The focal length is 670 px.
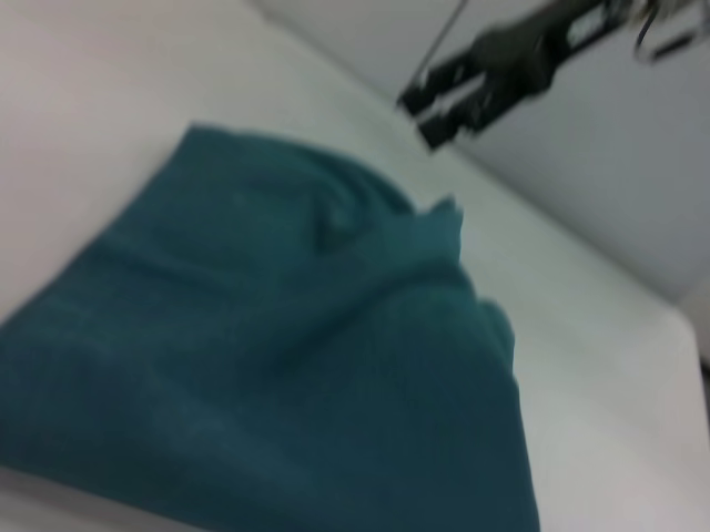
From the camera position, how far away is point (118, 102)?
0.441 m

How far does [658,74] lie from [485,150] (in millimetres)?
185

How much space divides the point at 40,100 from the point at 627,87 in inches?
21.54

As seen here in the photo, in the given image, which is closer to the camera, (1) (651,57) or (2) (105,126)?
(2) (105,126)

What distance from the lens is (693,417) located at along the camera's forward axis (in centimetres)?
51.7

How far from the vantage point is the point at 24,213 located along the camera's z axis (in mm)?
316

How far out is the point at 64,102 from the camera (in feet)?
1.337

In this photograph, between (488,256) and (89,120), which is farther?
(488,256)

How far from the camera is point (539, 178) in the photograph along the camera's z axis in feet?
2.457

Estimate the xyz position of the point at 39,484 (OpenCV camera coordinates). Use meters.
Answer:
(-0.100, 0.070, 0.222)

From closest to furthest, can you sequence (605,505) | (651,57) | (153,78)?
(605,505), (153,78), (651,57)

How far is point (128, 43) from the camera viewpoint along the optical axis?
52.0 centimetres

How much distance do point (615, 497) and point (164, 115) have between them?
36.7 cm

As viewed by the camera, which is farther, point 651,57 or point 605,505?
point 651,57

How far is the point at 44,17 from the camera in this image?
0.484 meters

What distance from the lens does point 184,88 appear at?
50.9 centimetres

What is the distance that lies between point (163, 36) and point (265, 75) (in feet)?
0.313

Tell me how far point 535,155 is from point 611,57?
122mm

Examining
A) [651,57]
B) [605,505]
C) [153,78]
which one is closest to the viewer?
[605,505]

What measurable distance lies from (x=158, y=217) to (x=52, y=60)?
17.5 cm

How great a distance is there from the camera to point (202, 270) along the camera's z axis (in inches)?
12.83

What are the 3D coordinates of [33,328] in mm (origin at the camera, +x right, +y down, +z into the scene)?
(-117, 22, 256)

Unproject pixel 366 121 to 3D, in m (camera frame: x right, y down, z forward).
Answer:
(0.019, -0.146, 0.664)
